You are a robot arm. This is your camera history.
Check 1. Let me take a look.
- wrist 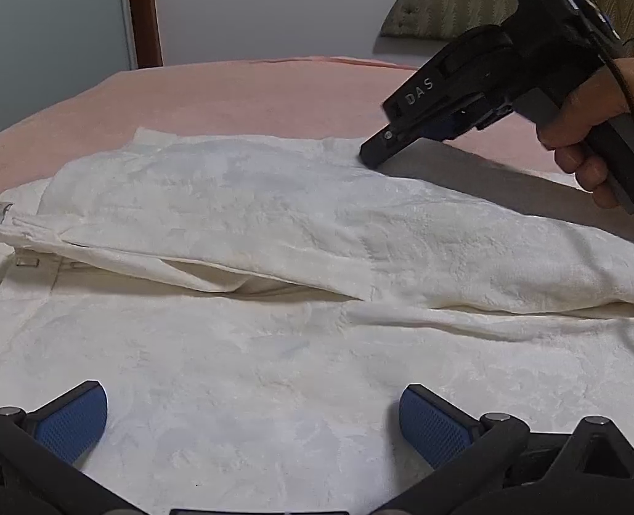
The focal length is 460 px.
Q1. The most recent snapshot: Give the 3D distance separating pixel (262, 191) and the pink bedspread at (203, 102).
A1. Straight line: 30.7cm.

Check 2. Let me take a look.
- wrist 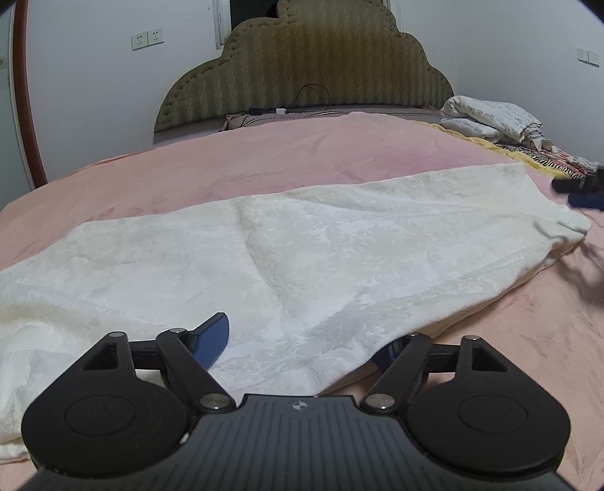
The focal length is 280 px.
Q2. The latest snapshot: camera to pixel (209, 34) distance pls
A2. Pixel (209, 34) sits about 109.3cm away.

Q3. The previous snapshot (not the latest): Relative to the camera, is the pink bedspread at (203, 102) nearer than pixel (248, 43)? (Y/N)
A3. Y

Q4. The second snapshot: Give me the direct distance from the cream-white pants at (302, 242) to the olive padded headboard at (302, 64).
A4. Best guess: 153.6cm.

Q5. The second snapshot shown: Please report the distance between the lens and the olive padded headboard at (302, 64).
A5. Roughly 131.6cm.

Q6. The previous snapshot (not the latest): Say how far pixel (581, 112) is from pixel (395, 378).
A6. approx 17.4cm

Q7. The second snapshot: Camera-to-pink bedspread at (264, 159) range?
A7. That's 43.5cm.

